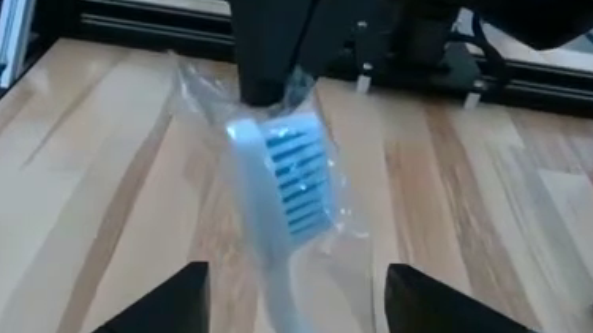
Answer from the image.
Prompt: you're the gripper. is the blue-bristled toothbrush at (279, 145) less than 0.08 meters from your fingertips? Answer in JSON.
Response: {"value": true}

